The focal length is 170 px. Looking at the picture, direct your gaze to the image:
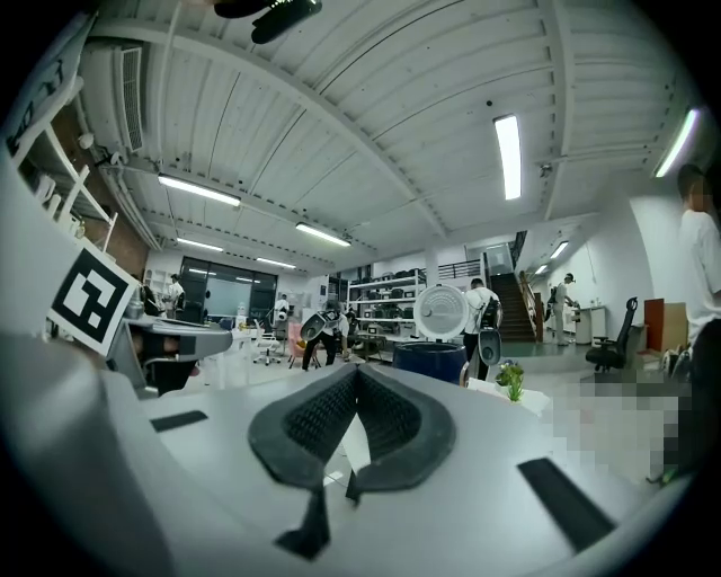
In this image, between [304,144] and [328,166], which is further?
[328,166]

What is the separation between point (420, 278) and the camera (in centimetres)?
334.2

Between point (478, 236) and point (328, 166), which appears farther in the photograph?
point (478, 236)

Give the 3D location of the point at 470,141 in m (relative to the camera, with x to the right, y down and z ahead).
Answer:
(1.208, -1.534, 1.327)

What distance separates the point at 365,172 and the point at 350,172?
19.2 centimetres

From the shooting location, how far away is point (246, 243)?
3.91 meters

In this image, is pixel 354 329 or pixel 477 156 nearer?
pixel 477 156

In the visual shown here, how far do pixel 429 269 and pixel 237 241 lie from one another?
4709mm

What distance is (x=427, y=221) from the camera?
119.84 inches

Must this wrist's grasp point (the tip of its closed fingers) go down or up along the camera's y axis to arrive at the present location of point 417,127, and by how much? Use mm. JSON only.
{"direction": "up", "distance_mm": 1614}

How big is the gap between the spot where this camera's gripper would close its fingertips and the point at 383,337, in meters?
3.54

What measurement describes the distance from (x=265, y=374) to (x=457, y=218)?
4.39 meters

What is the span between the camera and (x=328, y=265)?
5.50 metres

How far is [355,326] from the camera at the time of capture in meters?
3.94

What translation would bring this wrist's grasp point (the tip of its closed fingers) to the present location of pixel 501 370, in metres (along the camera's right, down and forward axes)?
(0.516, 0.260, 0.354)

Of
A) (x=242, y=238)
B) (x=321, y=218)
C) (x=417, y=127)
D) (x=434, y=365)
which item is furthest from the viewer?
(x=242, y=238)

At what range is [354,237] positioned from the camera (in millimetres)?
3872

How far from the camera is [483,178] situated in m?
1.80

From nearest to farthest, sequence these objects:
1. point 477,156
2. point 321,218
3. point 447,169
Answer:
point 477,156 → point 447,169 → point 321,218

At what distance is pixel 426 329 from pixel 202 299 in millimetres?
6411

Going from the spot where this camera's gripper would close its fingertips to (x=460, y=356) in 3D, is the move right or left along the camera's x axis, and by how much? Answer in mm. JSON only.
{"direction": "right", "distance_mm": 336}

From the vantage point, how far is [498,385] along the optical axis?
44.8 centimetres

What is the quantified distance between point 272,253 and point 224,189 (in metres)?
2.68

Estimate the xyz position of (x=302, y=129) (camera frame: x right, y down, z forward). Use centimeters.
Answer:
(-58.8, -159.4, 135.8)

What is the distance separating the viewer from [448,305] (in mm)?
722

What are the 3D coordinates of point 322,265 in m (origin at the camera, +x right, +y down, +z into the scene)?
(-1.190, -0.559, 5.461)

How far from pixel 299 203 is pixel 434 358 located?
294.0cm
